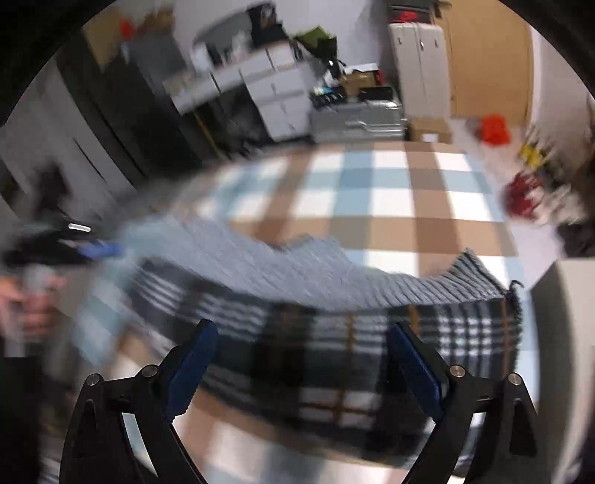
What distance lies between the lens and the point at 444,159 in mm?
338

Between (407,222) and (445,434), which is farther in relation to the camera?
(407,222)

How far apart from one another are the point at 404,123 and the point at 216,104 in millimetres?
1379

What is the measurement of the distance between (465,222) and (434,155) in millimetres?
169

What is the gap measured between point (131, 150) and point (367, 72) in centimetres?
201.5

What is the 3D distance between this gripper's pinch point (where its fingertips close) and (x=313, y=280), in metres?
0.123

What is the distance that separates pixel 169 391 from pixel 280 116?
1405mm

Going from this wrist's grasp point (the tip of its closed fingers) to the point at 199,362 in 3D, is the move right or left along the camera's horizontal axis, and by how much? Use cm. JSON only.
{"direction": "left", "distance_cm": 4.7}

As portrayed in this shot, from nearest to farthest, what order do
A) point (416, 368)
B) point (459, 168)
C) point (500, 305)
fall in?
point (416, 368) → point (500, 305) → point (459, 168)

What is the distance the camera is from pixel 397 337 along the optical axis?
0.103m

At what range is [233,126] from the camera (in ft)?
4.269

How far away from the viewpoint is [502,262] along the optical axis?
0.702ft

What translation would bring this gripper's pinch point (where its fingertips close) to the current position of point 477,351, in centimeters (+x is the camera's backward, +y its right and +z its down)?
(-0.3, 13.4, 3.5)

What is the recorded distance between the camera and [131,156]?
1.539 metres

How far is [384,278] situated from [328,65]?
1.353 metres

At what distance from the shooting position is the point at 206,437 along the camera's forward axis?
18.5 centimetres

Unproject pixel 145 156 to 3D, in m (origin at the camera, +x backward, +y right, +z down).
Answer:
(-1.528, -1.423, -0.924)

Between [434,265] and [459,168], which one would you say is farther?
[459,168]

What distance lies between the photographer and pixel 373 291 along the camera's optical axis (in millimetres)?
220

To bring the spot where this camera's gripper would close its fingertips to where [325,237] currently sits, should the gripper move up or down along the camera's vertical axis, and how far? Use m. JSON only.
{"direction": "up", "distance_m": 0.067}

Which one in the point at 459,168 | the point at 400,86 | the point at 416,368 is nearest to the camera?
the point at 416,368

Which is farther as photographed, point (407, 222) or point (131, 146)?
point (131, 146)

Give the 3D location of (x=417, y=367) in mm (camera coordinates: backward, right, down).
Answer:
(-78, 46, 44)

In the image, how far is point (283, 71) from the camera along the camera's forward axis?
898mm

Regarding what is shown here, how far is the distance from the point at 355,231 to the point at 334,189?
10.2 cm

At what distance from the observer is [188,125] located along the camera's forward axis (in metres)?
1.301

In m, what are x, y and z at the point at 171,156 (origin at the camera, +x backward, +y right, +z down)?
(-1.502, -1.079, -0.836)
